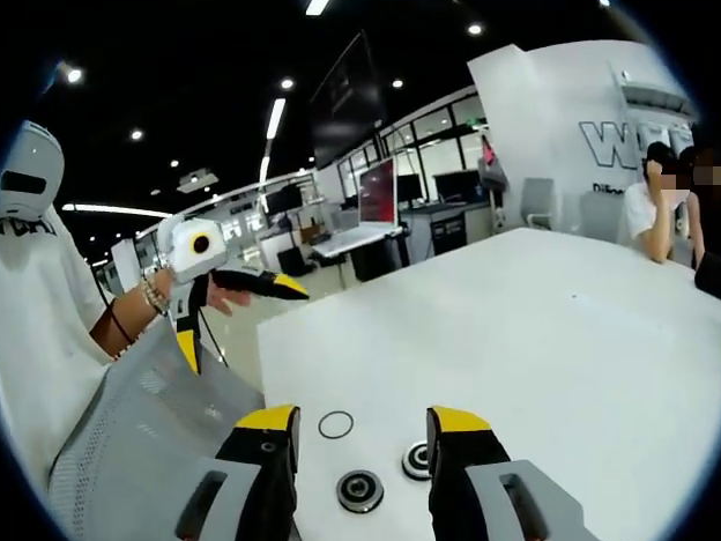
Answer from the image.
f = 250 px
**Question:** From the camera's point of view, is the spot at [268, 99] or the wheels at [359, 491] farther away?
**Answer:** The spot at [268, 99]

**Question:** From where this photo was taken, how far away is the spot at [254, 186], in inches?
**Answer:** 200.9 inches

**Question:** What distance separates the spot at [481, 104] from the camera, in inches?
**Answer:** 100.2 inches

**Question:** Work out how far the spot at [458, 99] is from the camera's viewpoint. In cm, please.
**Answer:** 273.3 centimetres

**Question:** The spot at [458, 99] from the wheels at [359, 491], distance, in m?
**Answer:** 4.006 metres

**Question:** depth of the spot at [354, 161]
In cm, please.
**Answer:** 527.1 centimetres

